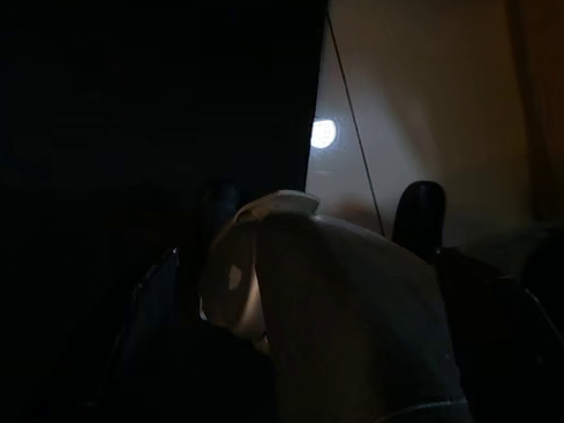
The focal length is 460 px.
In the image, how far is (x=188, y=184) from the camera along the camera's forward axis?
576 millimetres

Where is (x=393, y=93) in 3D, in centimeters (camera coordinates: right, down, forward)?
(14.9, -15.7, 61.8)

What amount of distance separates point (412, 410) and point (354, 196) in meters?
0.523

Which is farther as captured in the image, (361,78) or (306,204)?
(361,78)

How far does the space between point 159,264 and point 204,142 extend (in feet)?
1.610

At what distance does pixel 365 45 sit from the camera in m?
0.611

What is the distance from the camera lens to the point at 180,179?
57.3 cm

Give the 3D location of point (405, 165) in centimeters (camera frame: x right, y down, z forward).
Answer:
(16.7, -6.3, 63.0)

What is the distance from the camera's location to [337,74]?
0.611 m

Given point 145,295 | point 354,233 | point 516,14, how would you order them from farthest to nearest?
1. point 516,14
2. point 354,233
3. point 145,295

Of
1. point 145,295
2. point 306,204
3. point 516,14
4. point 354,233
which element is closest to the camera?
point 145,295

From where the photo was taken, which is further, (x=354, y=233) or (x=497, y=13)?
(x=497, y=13)

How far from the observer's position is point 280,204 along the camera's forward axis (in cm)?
28.7

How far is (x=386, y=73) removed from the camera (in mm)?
617

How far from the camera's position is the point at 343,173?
0.618 metres

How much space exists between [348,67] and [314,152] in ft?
0.403

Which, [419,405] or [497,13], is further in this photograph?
[497,13]

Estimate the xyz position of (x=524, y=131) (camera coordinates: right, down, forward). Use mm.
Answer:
(332, -109, 636)

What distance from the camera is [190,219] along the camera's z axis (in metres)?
0.584

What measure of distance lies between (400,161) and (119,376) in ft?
1.944

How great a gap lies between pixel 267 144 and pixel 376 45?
0.650 feet

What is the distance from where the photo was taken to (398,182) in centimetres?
62.7

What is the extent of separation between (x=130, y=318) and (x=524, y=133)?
67.3cm
